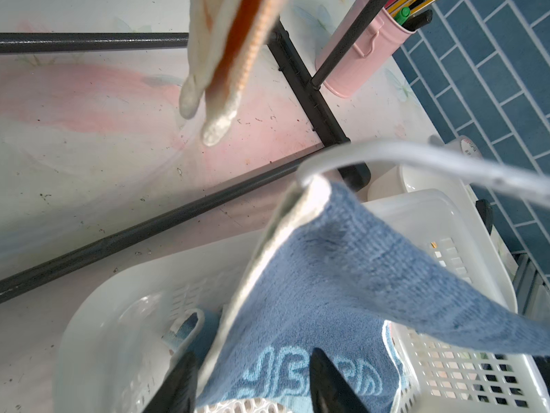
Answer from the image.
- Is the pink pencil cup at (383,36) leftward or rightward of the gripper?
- Right, I think.
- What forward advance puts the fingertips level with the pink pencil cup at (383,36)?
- Estimated 31.4 centimeters.
